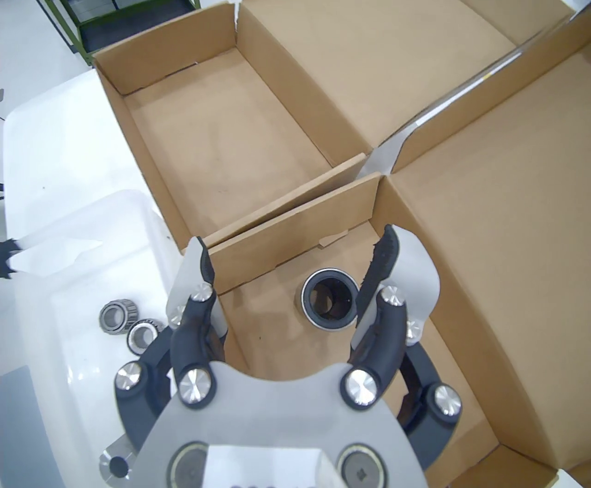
is the surface at (311,119) behind the surface at (419,180) depth-wise
Answer yes or no.
yes
Going by depth from the camera, is the surface at (103,281) the nearer one relative to the surface at (473,344)? Answer yes or no.
no
Guess how far the surface at (305,240) is from the lens.
about 235 millimetres
Which is closer to where the photo was taken from, the surface at (306,39) or the surface at (447,261)?
the surface at (447,261)
Estimate how far the surface at (306,39) lies from the surface at (473,344) in the physical scene.
about 374 millimetres
What's the length of the vector from the surface at (305,240) to the surface at (447,261)?
about 132 millimetres
Could you tell me how far apart the surface at (103,281) and the surface at (311,119) really are?
about 321 millimetres
